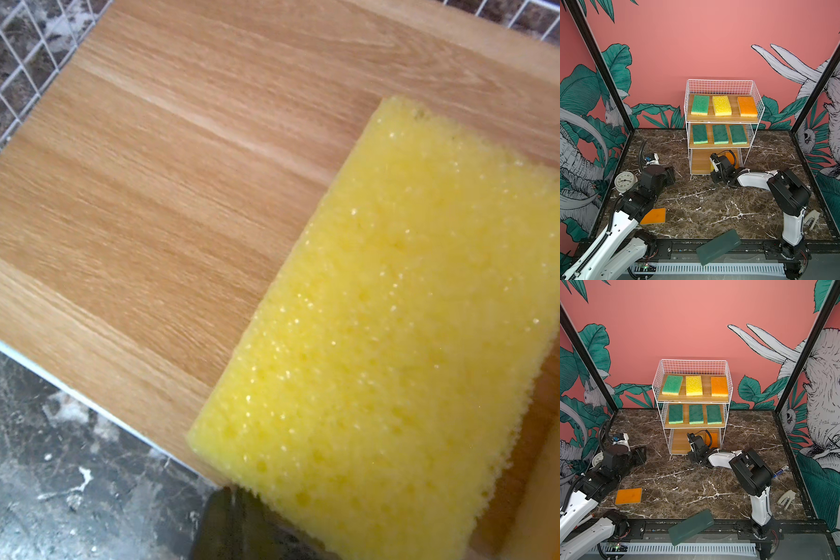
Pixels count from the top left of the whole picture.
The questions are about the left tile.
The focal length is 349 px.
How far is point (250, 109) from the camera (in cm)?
13.3
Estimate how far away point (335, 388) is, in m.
0.092
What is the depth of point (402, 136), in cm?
10.7
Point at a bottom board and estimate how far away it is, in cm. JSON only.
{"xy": [140, 205], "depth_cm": 12.6}
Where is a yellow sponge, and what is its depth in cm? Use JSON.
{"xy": [392, 333], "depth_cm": 9.4}
